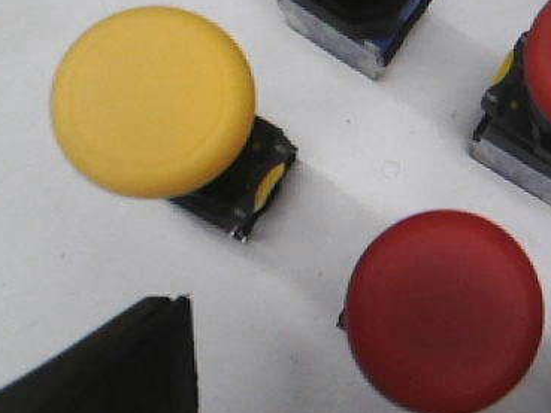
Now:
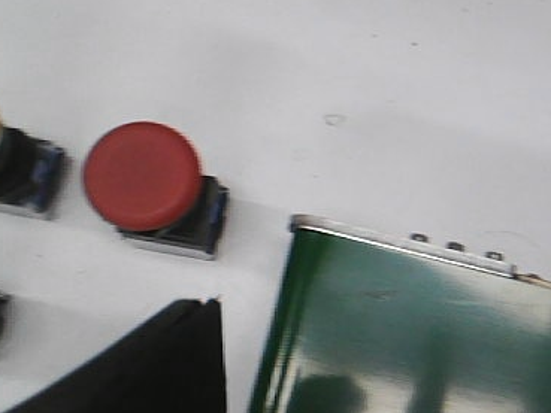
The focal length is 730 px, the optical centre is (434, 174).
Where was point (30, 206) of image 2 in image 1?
[374, 52]
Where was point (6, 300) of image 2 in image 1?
[292, 164]
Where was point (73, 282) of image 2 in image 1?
[380, 172]
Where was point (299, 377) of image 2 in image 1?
out of view
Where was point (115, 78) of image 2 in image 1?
out of view
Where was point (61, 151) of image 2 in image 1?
out of view
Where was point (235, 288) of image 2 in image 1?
out of view
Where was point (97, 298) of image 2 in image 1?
[403, 206]
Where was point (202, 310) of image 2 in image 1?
on the gripper
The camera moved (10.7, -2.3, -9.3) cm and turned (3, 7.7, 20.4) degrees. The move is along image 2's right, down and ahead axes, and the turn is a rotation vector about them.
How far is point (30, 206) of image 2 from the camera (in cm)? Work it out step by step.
Same point in image 1: (374, 52)
Lens distortion: small
With the camera's turn undone = (374, 52) rotated by (-3, -7.7, -20.4) degrees = (243, 134)
Disparity in x = 243 - 30 = 213 px
Pixels from centre = 243 - 434 = -191 px
Depth = (focal length × move right - pixels from centre × move ahead) / disparity = (730 × 10.7 - (-191) × (-9.3)) / 213 = (7811 - 1776.3) / 213 = 6034.7 / 213 = 28.3 cm
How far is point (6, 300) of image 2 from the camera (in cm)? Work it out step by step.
Same point in image 1: (292, 164)
Lens distortion: small
With the camera's turn undone = (292, 164) rotated by (-3, -7.7, -20.4) degrees = (201, 272)
Disparity in x = 201 - 6 = 195 px
Pixels from centre = 201 - 434 = -233 px
Depth = (focal length × move right - pixels from centre × move ahead) / disparity = (730 × 10.7 - (-233) × (-9.3)) / 195 = (7811 - 2166.9) / 195 = 5644.1 / 195 = 28.9 cm
